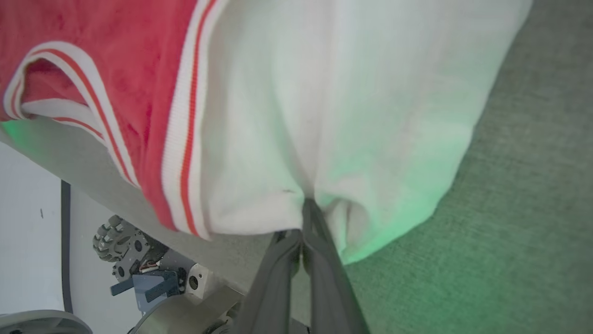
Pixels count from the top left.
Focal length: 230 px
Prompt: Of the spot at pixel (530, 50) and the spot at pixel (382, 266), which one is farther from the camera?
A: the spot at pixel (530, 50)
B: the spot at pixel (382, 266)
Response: B

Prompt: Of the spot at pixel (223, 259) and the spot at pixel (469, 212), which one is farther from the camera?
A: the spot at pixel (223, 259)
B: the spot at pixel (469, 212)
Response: A

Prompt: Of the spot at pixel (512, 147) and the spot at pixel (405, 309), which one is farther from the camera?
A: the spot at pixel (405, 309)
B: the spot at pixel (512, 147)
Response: A

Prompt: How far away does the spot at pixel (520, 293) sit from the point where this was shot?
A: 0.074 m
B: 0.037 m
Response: A

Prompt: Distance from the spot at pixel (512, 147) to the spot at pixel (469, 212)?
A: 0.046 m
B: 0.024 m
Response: B

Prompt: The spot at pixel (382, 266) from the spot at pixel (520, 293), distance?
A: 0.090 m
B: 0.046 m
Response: B

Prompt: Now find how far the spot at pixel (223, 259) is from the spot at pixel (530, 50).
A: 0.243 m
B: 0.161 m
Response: B

